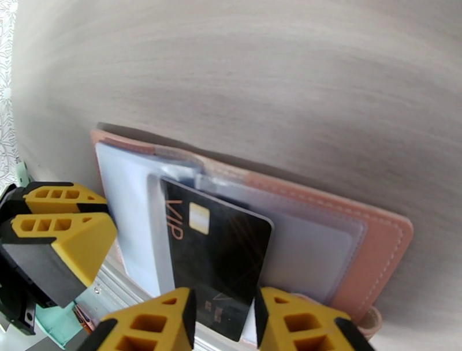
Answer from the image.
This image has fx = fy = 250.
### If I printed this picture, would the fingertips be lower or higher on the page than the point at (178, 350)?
Higher.

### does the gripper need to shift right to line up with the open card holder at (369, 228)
Yes.

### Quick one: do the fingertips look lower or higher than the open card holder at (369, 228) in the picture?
Lower.

